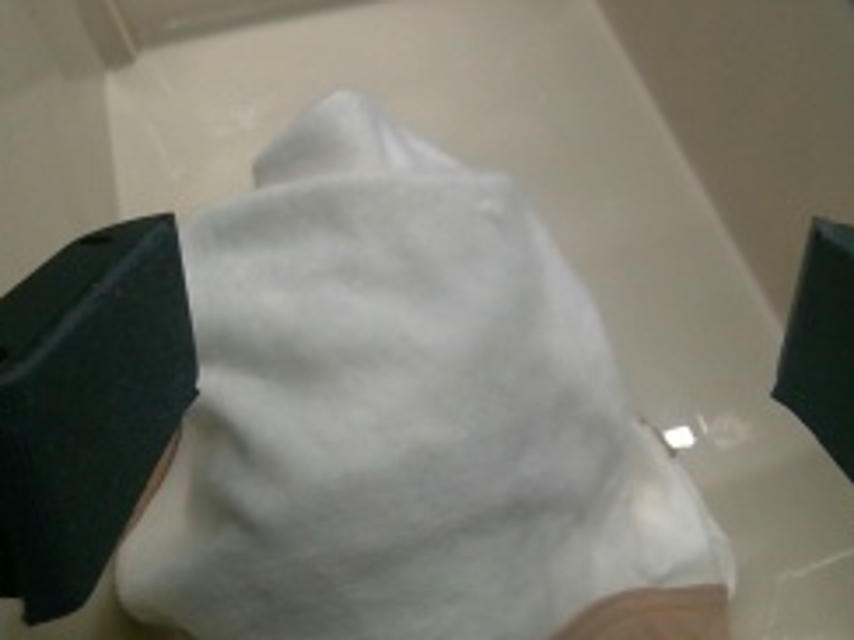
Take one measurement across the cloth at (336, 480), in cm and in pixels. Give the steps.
Real size ≈ 9.3 cm
Edges: (125, 601), (602, 329)
Size in the image = √((602 - 125)² + (601 - 329)²) = 549 px
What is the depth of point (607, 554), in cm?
14.8
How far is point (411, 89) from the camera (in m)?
0.251
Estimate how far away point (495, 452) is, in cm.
11.5
